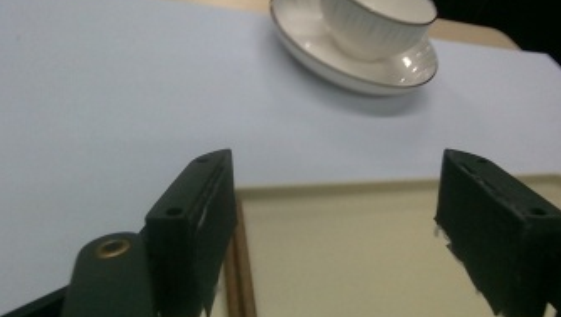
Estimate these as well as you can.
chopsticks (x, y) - column 241, row 285
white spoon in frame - No
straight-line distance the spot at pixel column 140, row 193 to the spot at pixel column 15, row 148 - 77 millimetres
